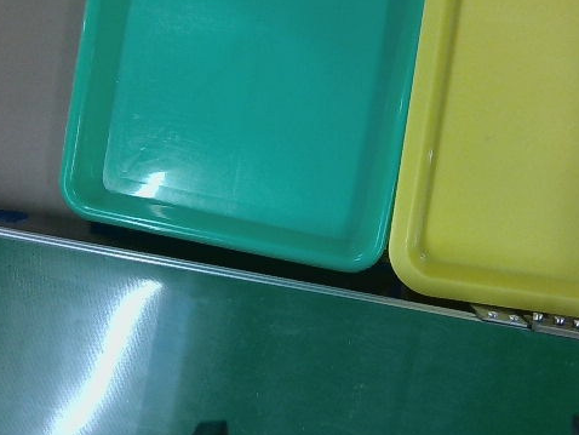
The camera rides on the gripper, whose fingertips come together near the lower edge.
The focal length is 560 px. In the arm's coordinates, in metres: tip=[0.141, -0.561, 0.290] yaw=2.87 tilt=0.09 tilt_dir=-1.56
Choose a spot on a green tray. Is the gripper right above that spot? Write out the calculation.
Green tray: pixel (244, 75)
Where the gripper would land: (382, 303)
Gap right in the image ≈ -0.101 m
Gap up in the image ≈ 0.169 m
Image right, in the arm's axes = (cos(yaw), sin(yaw)) = (cos(2.87), sin(2.87)) = (-0.963, 0.268)
Image up, in the arm's axes = (-sin(yaw), cos(yaw)) = (-0.268, -0.963)
Move = gap right × image right + gap up × image up = -0.101 × (-0.963, 0.268) + 0.169 × (-0.268, -0.963) = (0.052, -0.190) m
New position = tip + move = (0.141, -0.561) + (0.052, -0.190) = (0.193, -0.751) m
Distance to move = √(0.052² + (-0.190)²) = 0.197 m
Lined up (within 0.02 m)? 0.197 ≥ 0.02, so no
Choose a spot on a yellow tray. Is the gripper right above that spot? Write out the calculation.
Yellow tray: pixel (568, 182)
Where the gripper would land: (382, 303)
Gap right in the image ≈ 0.148 m
Gap up in the image ≈ 0.081 m
Image right, in the arm's axes = (cos(yaw), sin(yaw)) = (cos(2.87), sin(2.87)) = (-0.963, 0.268)
Image up, in the arm's axes = (-sin(yaw), cos(yaw)) = (-0.268, -0.963)
Move = gap right × image right + gap up × image up = 0.148 × (-0.963, 0.268) + 0.081 × (-0.268, -0.963) = (-0.164, -0.038) m
New position = tip + move = (0.141, -0.561) + (-0.164, -0.038) = (-0.023, -0.599) m
Distance to move = √((-0.164)² + (-0.038)²) = 0.168 m
Lined up (within 0.02 m)? 0.168 ≥ 0.02, so no
